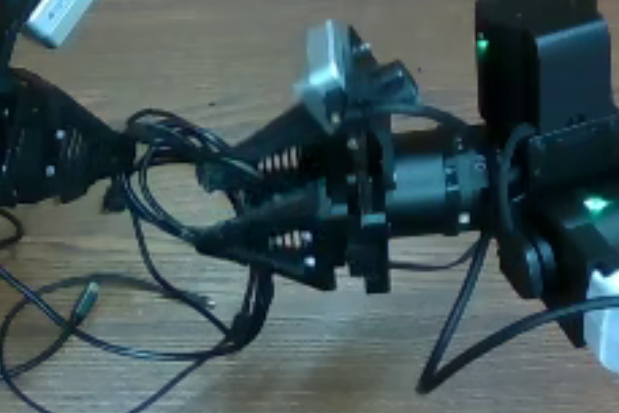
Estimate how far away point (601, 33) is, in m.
0.576
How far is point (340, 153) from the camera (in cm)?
65.0
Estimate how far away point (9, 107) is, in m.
0.634
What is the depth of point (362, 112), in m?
0.665
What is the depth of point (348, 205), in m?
0.650
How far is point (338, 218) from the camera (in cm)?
62.7
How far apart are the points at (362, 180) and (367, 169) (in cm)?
0.8
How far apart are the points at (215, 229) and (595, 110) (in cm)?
20.0
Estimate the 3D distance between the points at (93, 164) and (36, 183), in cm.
4.4
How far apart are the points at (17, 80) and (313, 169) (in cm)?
17.5
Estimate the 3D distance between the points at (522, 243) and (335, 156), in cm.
11.2
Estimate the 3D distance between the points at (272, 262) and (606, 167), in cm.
17.7
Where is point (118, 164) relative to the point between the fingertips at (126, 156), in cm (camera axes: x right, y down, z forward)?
-0.5, 0.5, -0.8
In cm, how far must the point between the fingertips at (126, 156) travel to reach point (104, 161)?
2.0
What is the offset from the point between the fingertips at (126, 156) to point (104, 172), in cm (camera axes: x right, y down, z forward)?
-1.2, 1.0, -1.2
